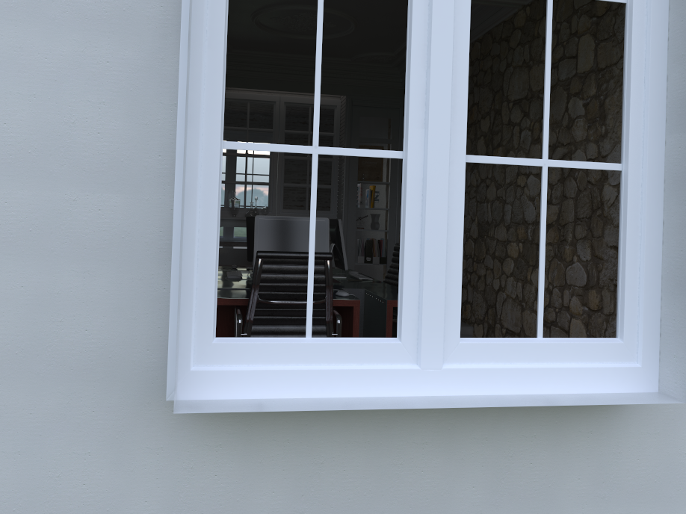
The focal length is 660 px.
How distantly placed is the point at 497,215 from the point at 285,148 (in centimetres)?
339

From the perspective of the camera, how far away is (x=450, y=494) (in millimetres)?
2181

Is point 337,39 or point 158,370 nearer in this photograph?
point 158,370

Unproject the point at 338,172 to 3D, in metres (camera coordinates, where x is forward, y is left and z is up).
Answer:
(7.91, 0.05, 1.02)

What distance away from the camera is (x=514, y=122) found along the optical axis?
4761mm

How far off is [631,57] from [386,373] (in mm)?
1274

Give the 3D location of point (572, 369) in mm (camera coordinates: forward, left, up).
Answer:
(2089, -718, -350)

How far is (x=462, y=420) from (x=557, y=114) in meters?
2.62

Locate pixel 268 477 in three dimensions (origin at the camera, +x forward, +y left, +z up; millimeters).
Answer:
(2070, 226, -671)

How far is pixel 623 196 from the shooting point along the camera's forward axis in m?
2.12

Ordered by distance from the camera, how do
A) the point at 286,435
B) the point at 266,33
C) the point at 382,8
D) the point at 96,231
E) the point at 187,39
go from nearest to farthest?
the point at 187,39 → the point at 96,231 → the point at 286,435 → the point at 382,8 → the point at 266,33

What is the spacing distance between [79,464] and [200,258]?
699mm

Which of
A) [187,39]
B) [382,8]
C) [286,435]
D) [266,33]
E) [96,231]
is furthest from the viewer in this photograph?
[266,33]

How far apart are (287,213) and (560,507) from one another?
5.94 m

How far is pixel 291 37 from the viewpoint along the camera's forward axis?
6318 mm

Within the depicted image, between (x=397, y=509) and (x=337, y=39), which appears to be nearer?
(x=397, y=509)

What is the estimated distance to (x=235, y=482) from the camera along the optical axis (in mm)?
2052

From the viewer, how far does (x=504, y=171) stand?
4.92 meters

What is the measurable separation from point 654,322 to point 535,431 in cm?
52

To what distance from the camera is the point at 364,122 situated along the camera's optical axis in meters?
9.95

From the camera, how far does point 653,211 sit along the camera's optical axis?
6.92 ft

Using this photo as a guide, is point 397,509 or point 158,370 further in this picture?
point 397,509

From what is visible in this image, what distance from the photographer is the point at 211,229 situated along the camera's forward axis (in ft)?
6.15
